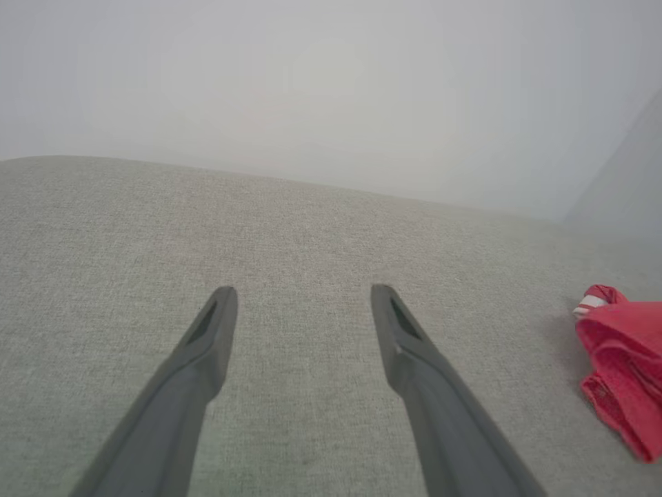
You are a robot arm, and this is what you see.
**Question:** The spot at (416, 342) is how far from the camera in cm?
**Answer:** 8.0 centimetres

**Question:** Let me check the distance from the spot at (232, 444) to the spot at (323, 332). I need it in cm.
**Answer:** 8.2 centimetres

**Question:** Depth difference? the spot at (323, 332) vs. the spot at (67, 469). I need it in cm.
**Answer:** 8.3 centimetres

**Question:** I'm wondering how far the spot at (416, 342) is from the spot at (204, 266). I need it in cm.
**Answer:** 19.2 centimetres

